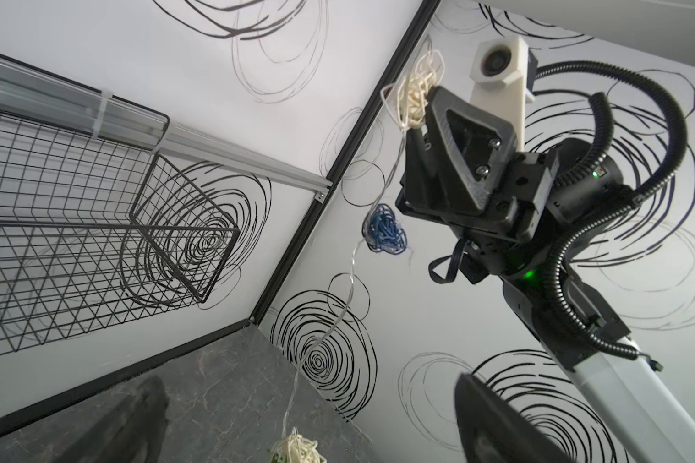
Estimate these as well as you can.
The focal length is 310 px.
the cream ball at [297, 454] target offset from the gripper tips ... left by 0 inches; down by 5 inches; forward by 2 inches
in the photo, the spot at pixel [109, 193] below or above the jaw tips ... above
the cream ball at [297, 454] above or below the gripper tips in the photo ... below
